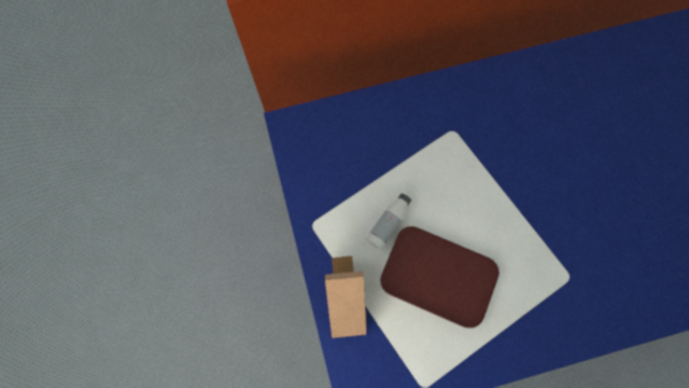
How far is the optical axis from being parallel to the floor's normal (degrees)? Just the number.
15

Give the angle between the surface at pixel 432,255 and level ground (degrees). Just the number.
0

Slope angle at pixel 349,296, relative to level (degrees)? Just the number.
56

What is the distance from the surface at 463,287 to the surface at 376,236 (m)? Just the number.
0.225

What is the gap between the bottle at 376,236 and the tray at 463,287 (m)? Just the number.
0.011

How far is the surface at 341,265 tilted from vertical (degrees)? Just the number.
90

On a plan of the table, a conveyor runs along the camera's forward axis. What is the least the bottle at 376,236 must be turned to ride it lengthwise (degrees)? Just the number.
35

